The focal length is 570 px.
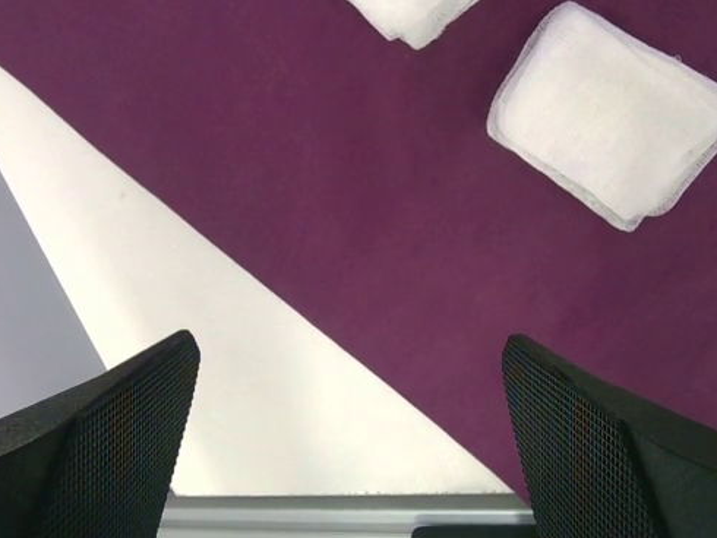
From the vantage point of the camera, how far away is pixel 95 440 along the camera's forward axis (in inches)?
3.50

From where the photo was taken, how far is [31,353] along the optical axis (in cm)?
35.2

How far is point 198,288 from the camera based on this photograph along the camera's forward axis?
0.974 feet

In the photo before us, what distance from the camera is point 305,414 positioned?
31.4 centimetres

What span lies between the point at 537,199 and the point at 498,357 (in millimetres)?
77

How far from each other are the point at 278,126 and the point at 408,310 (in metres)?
0.100

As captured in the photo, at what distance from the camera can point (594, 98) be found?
0.192 m

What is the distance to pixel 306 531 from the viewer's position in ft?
1.172

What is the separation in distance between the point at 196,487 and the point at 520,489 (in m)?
0.208

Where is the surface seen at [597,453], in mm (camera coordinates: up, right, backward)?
(-29, 38, -91)

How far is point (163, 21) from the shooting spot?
0.237m

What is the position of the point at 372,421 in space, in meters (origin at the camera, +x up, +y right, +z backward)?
(-0.080, 0.007, -0.301)

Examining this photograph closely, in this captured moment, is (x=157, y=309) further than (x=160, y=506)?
Yes

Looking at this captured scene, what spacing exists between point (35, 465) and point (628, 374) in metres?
0.234

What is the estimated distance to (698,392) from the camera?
0.239 meters

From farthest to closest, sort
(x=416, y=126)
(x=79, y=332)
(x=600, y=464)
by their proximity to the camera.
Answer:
(x=79, y=332) > (x=416, y=126) > (x=600, y=464)

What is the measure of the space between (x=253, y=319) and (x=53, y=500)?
0.715 feet

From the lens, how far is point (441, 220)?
23.9 centimetres

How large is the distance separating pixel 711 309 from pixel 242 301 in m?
0.209

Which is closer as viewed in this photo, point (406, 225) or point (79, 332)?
point (406, 225)

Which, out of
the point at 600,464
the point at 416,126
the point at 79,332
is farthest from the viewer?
the point at 79,332

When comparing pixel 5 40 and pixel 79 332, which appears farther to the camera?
pixel 79 332

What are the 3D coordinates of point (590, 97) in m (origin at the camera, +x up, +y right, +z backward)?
(0.058, 0.078, -0.192)
